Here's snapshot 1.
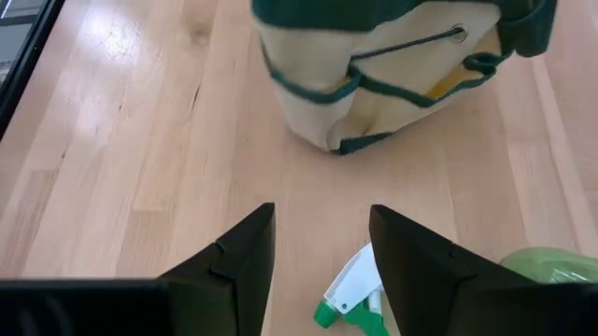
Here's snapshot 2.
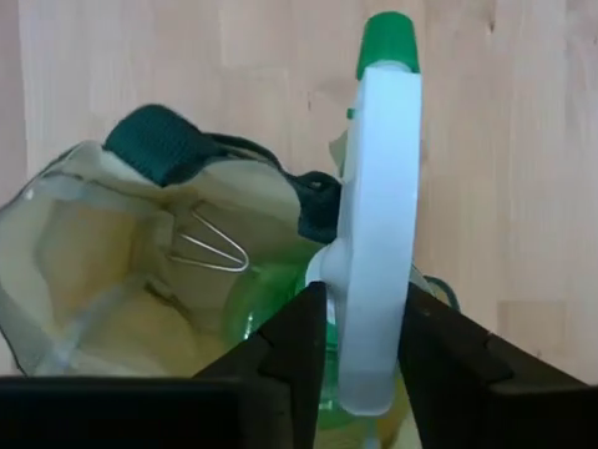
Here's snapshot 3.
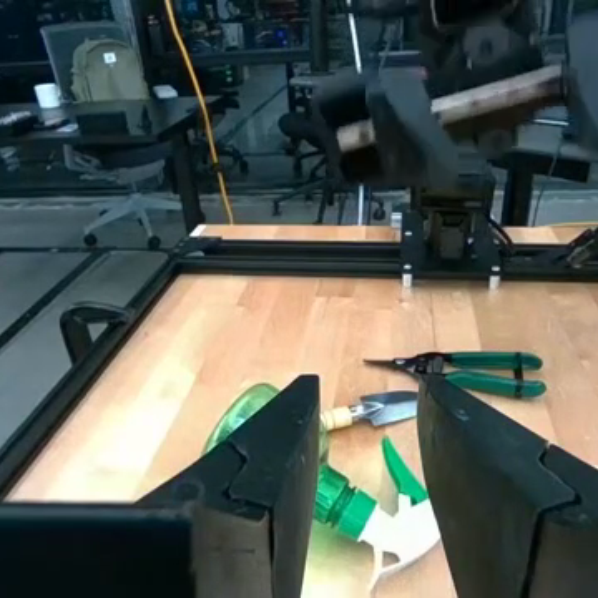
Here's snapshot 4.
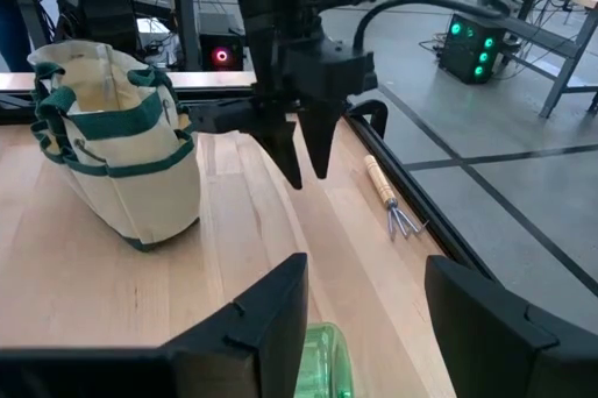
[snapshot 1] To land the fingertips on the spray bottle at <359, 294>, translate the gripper 32 mm right, 100 mm down and 68 mm forward.
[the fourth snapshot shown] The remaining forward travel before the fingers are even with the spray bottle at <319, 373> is 75 mm.
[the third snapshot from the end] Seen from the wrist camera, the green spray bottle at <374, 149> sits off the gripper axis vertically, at 41 mm up.
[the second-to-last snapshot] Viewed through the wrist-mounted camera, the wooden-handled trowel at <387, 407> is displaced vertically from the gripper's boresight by 192 mm down.
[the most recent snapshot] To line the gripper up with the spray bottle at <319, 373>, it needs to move 20 mm left.
